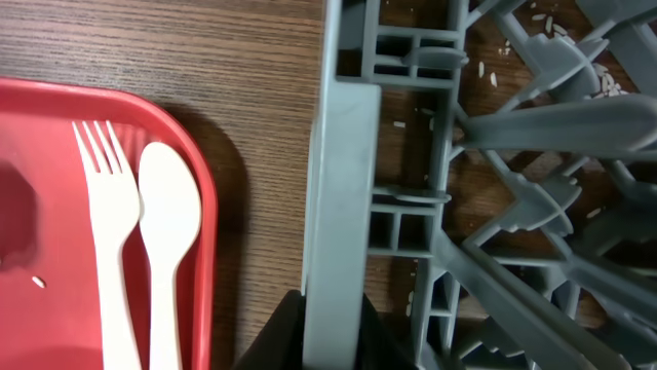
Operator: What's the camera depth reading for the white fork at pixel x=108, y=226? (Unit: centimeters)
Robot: 15.0 centimeters
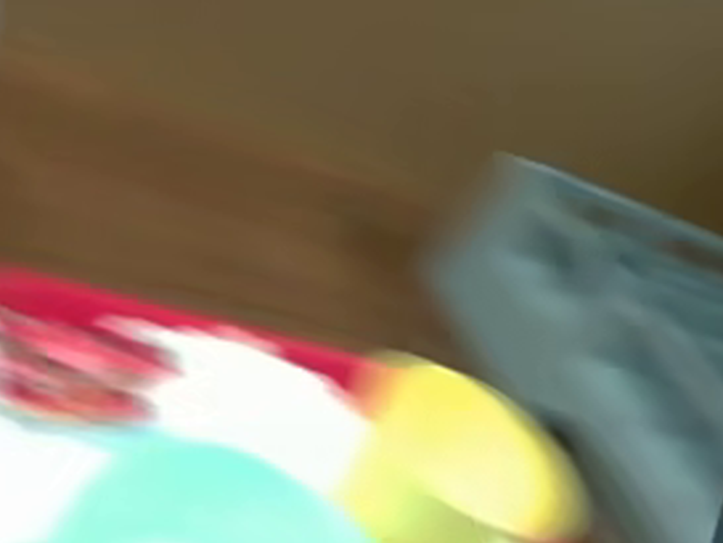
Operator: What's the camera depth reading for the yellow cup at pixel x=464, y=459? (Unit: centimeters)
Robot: 35.2 centimeters
